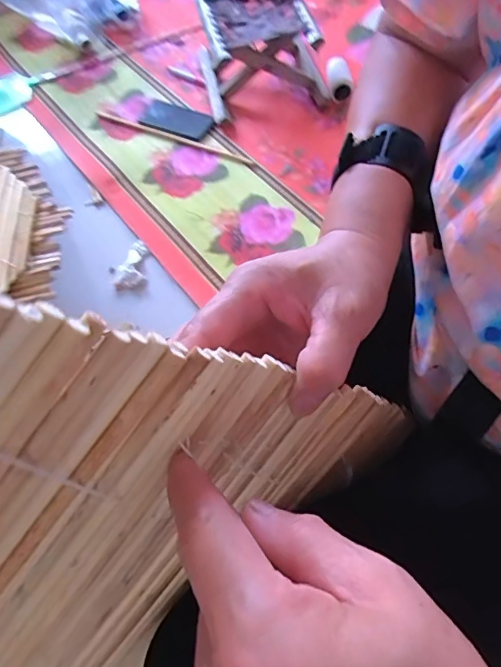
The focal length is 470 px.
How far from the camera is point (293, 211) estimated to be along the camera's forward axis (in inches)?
34.51

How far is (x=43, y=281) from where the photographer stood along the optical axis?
579 millimetres

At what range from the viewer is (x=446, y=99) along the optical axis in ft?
1.007

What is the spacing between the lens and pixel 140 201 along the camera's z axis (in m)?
0.936

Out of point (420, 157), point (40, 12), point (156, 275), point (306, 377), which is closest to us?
point (306, 377)

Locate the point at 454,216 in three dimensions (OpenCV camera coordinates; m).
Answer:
(0.113, -0.065, 0.253)

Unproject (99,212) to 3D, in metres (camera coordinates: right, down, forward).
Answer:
(-0.285, -0.235, 0.926)

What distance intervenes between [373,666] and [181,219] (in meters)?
0.856

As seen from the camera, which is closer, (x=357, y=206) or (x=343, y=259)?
(x=343, y=259)

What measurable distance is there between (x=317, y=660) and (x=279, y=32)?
1039 mm

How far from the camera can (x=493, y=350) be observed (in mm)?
249

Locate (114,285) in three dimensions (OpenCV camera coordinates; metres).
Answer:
(-0.233, -0.086, 0.848)

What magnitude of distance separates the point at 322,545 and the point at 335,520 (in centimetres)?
19.2

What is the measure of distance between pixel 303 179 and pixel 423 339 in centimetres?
64.9

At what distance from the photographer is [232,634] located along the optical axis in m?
0.116

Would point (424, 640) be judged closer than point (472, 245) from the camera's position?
Yes

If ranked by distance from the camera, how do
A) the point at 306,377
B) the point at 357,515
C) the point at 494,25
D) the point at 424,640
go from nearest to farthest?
the point at 424,640
the point at 306,377
the point at 494,25
the point at 357,515

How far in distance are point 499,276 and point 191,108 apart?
955 millimetres

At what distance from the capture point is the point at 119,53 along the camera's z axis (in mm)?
1120

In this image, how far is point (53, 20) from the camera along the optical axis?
1.071 meters

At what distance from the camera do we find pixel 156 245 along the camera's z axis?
2.893 ft

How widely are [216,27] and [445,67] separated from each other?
743mm

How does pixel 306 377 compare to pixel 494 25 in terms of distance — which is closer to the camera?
pixel 306 377
